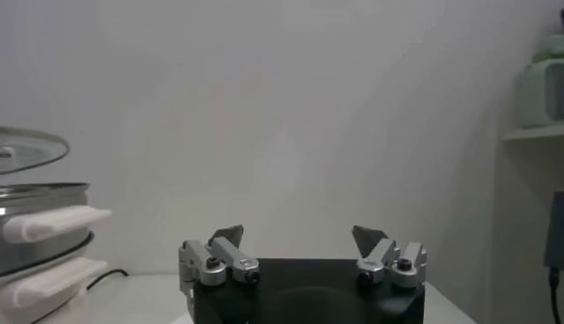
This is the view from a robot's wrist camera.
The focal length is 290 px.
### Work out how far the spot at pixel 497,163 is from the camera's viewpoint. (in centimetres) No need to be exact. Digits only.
65

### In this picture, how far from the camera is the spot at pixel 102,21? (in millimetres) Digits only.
652

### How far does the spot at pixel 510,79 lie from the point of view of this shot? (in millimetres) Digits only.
648

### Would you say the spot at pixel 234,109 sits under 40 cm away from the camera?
No.

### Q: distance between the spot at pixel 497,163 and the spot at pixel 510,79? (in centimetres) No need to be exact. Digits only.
19

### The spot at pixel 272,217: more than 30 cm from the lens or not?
Yes.

